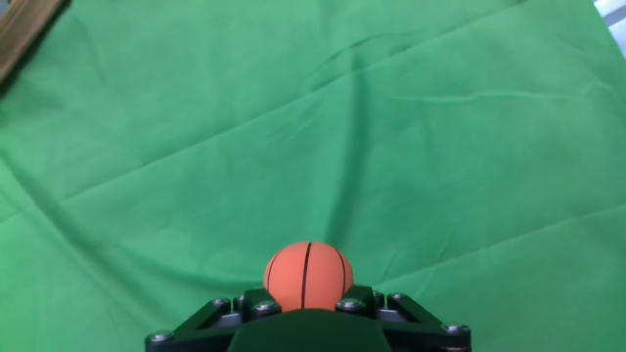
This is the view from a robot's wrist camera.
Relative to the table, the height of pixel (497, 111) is 0 centimetres.
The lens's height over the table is 38 centimetres.
